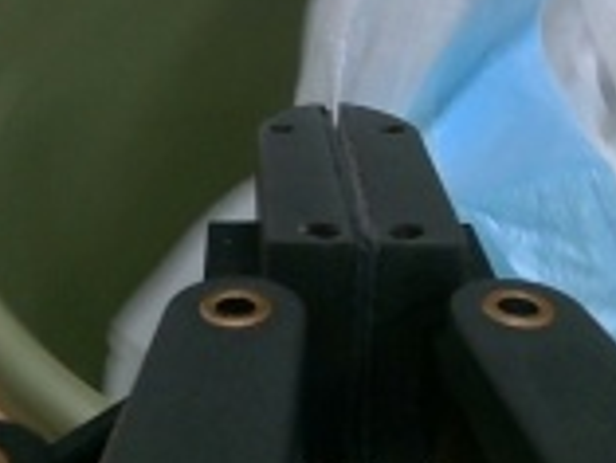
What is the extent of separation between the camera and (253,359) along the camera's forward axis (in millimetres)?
70

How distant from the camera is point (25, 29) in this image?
0.688ft

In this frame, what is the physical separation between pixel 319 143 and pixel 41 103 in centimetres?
13.1

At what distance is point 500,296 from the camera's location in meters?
0.080

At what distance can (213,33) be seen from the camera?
0.270m

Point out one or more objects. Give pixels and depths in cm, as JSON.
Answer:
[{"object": "bin", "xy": [37, 127], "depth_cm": 22.3}]

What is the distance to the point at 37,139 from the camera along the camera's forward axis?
0.224 meters

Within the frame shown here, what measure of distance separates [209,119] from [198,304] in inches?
8.38

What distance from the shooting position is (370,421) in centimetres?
9.2

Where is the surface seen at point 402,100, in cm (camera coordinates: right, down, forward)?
(1.8, -2.6, 16.7)

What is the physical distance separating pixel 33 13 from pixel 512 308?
0.170m

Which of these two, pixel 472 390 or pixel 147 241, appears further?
pixel 147 241

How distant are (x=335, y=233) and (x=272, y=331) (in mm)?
19

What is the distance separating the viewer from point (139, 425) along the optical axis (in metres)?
0.063

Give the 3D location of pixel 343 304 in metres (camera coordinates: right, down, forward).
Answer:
(0.004, 0.007, 0.088)

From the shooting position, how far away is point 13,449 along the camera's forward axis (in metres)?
0.062
